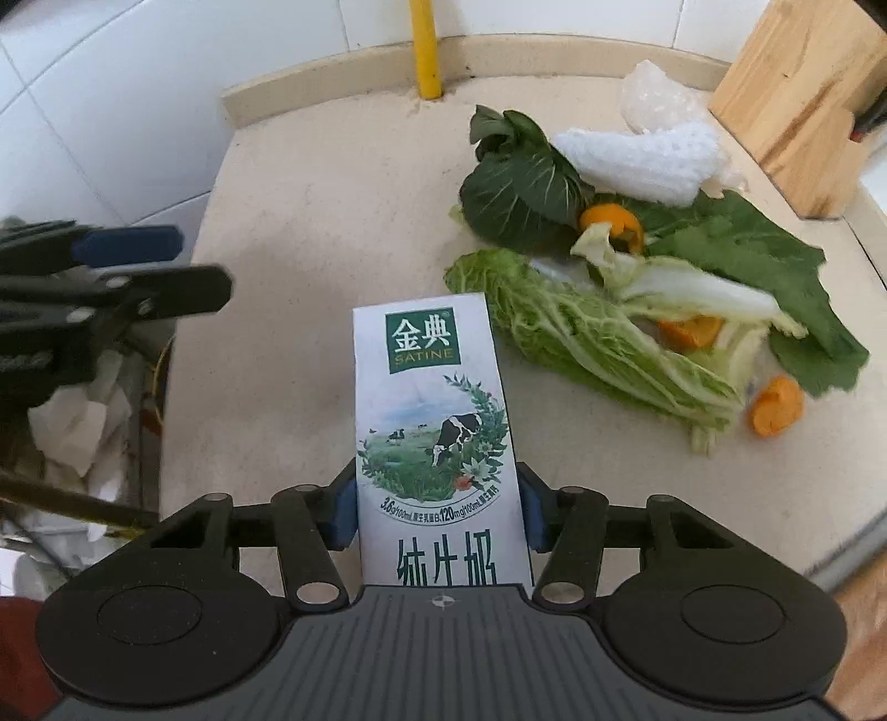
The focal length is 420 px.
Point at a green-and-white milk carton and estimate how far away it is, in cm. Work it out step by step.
Location: (438, 497)
Opposite edges: (357, 459), (510, 442)
Size in pixels = √((510 − 357)² + (459 − 442)²) = 154 px
Actual size ≈ 4.2 cm
Depth = focal length × actual size ÷ size in pixels = 420 × 4.2 ÷ 154 = 11.5 cm
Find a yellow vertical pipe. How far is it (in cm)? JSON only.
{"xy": [426, 46], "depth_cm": 24.7}
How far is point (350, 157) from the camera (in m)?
0.26
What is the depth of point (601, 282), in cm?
18.8
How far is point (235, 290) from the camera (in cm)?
22.1
